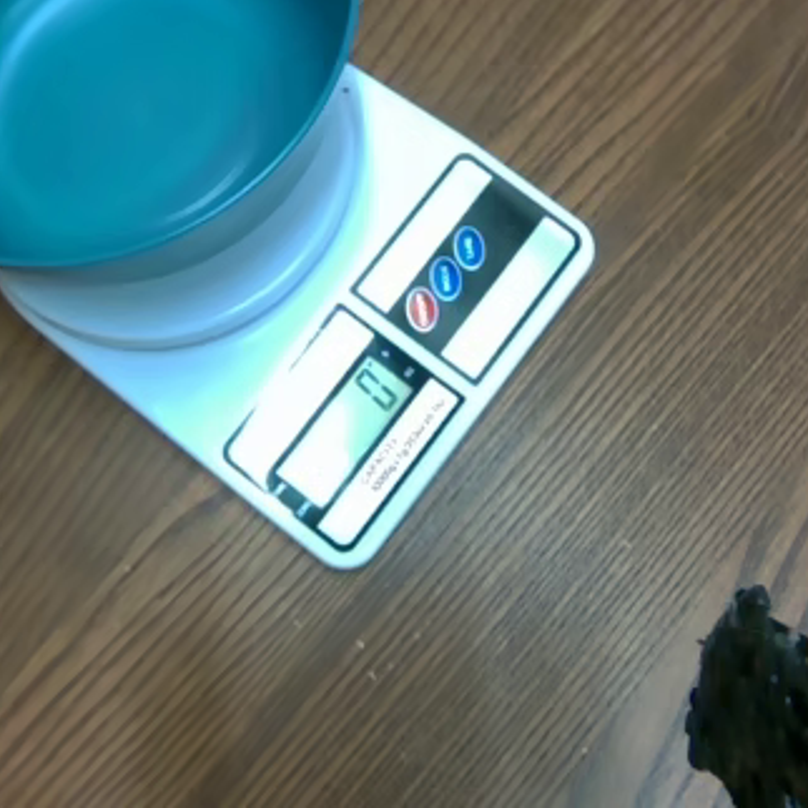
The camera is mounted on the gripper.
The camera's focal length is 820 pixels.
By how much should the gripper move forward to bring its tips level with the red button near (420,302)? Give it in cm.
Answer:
19.7 centimetres.
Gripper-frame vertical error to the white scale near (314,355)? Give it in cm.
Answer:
5.2 centimetres down.
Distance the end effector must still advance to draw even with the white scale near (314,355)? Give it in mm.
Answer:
185 millimetres.
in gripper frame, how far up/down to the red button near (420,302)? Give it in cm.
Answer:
3.7 centimetres down.
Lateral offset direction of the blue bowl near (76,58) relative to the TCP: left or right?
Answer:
Left.
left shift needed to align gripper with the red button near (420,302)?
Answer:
No.
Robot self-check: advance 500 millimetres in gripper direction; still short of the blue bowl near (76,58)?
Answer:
No.
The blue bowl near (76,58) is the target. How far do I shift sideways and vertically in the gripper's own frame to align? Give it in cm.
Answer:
9.1 centimetres left, 4.0 centimetres up.
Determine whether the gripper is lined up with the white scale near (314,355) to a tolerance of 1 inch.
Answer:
No.
